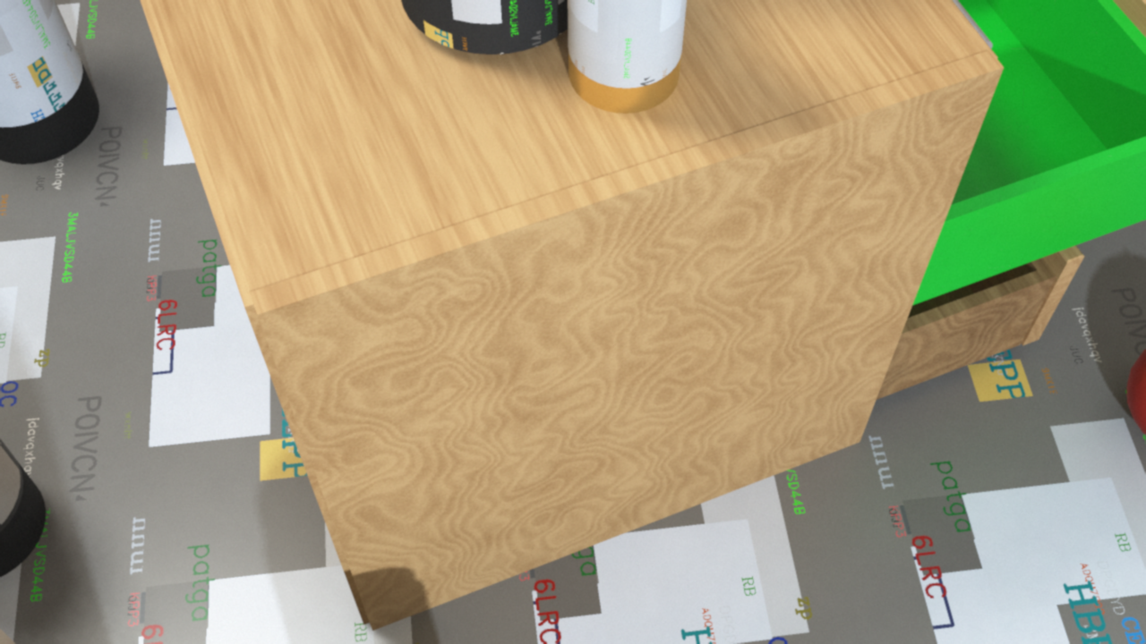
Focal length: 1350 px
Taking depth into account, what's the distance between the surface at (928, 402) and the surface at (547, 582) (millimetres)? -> 267
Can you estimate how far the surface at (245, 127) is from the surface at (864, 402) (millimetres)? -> 409
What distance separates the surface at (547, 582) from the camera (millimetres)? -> 784
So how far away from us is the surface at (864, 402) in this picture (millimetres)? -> 786
